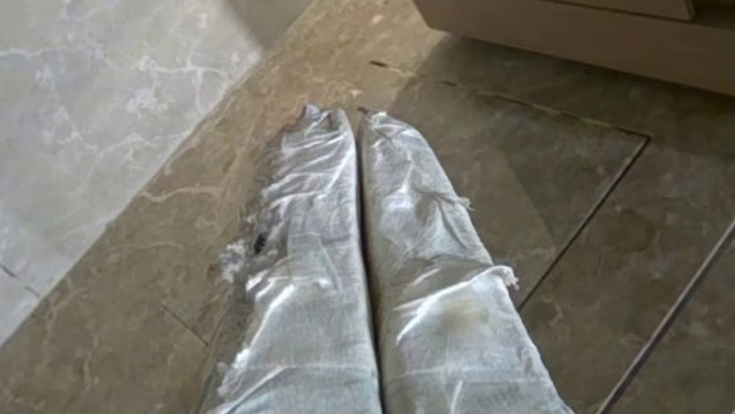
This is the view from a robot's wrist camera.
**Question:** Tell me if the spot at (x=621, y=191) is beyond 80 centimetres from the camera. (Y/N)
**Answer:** N.

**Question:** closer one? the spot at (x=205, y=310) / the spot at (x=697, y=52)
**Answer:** The spot at (x=697, y=52).

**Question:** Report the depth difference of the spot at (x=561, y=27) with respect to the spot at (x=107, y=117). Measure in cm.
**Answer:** Approximately -19.4 centimetres.

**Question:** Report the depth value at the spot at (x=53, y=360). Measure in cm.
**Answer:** Approximately 77.1 centimetres.

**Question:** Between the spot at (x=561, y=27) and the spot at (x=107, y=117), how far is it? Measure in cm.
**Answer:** Approximately 44.1 centimetres.

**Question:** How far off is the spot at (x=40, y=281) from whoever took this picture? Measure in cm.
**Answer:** Approximately 82.5 centimetres.

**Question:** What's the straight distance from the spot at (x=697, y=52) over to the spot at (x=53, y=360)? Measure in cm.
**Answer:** Approximately 59.3 centimetres.

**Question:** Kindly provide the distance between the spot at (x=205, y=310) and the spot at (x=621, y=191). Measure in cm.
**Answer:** Approximately 34.3 centimetres.

